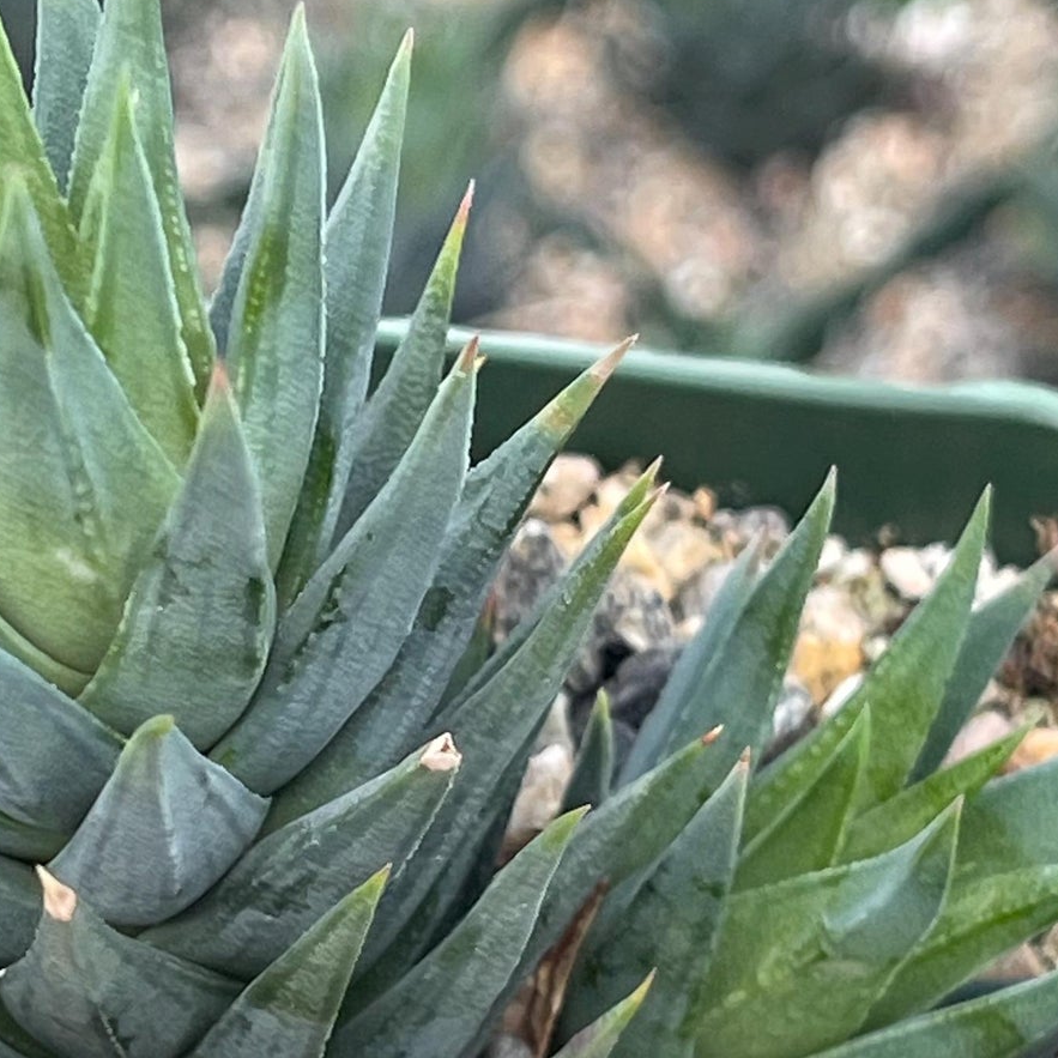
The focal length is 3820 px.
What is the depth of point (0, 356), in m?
0.169
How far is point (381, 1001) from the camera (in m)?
0.198
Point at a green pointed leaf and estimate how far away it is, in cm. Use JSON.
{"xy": [278, 294], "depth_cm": 18.1}
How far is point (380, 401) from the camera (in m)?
0.193
